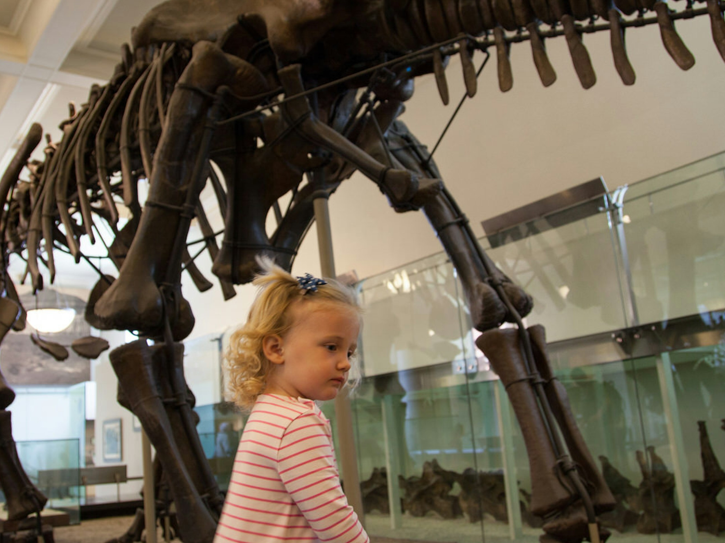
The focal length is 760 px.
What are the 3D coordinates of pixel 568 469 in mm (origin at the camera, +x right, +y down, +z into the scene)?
(694, 669, 2612)

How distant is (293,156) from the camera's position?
3488 mm

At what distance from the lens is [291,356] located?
1410 mm

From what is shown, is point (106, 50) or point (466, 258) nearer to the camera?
point (466, 258)

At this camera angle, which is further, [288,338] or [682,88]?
[682,88]

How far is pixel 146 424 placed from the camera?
10.4 ft

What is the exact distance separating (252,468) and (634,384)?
3078 mm

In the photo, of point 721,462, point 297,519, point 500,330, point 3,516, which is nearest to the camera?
point 297,519

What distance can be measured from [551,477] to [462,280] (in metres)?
0.87

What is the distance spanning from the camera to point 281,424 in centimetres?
131

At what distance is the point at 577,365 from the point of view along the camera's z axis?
14.4 feet

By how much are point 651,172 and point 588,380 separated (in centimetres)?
183

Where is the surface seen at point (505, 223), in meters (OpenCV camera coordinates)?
(1.11, -0.38, 5.91)

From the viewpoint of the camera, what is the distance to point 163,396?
327 cm

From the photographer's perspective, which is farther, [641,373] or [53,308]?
[53,308]

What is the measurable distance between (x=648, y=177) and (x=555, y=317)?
119 cm

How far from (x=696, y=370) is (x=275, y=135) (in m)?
2.30

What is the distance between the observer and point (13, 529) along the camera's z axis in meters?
4.56

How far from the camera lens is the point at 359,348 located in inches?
234

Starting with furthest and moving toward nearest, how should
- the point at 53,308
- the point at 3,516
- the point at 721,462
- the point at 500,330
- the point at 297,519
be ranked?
the point at 53,308
the point at 3,516
the point at 721,462
the point at 500,330
the point at 297,519

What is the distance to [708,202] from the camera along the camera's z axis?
12.5ft

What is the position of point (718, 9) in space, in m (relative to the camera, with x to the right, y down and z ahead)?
(0.93, -0.69, 1.97)

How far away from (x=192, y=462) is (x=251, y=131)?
1.63m
